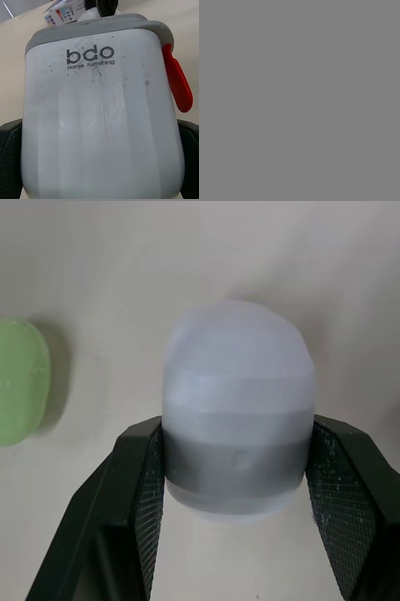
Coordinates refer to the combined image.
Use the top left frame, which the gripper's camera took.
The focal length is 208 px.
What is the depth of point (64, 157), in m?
0.069
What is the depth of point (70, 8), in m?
0.382
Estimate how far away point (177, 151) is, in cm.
6.9
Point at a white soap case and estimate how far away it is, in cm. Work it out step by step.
Position in the image: (100, 102)
Opposite edges: (22, 118), (175, 118)
Apparent span = 175 − 22 = 153 px
True span ≈ 5.7 cm
Distance from the camera = focal length × true span / apparent span = 208 × 5.7 / 153 = 7.7 cm
